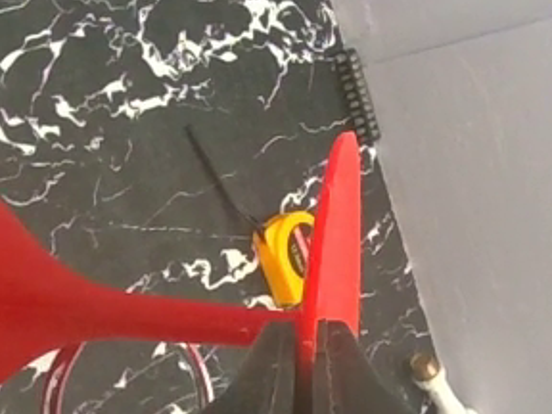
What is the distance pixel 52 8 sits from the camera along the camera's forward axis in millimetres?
470

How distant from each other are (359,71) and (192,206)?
22.1cm

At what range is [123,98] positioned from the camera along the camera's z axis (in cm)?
49.9

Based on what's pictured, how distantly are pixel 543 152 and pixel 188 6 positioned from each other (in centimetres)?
28.2

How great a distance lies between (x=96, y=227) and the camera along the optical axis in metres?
0.472

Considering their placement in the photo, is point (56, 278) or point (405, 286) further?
point (405, 286)

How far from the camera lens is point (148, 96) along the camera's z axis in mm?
515

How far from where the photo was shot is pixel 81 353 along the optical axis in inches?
17.87

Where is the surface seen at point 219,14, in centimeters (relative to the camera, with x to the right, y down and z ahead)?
(-3.8, -13.1, 57.3)

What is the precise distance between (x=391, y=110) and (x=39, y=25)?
1.031ft

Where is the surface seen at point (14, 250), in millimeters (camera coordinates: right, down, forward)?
(-51, 9, 165)

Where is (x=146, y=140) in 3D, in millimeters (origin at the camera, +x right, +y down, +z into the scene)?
(-77, -40, 509)

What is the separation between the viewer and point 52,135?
0.459 m

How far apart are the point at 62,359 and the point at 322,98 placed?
12.09 inches

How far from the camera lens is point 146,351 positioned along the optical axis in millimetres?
487

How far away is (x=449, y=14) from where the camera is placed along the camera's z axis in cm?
62.4

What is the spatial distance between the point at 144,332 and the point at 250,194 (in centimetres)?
41.3

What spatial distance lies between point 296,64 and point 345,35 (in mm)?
72

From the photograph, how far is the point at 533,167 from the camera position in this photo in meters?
0.626
